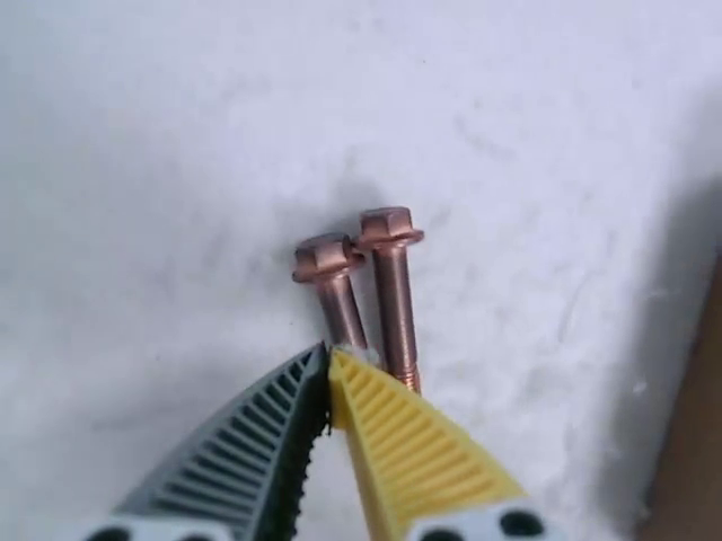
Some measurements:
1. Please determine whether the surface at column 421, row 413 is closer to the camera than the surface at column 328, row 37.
yes
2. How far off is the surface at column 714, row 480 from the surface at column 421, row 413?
139 millimetres
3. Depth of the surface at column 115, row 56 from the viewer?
140 millimetres
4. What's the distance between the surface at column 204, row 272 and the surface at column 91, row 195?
36 millimetres
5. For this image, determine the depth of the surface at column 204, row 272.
148 millimetres
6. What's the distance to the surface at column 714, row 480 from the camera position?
175 millimetres
